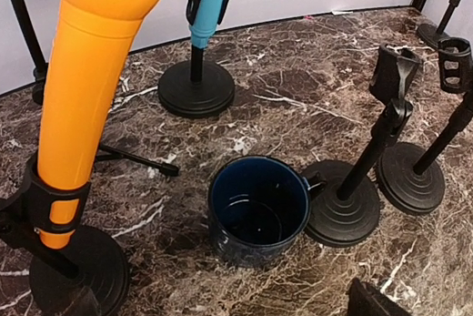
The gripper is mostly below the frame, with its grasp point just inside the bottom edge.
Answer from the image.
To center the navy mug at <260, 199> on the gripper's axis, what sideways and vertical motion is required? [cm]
right: 4.4 centimetres / down: 10.1 centimetres
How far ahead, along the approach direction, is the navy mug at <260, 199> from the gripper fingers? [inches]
8.2 inches
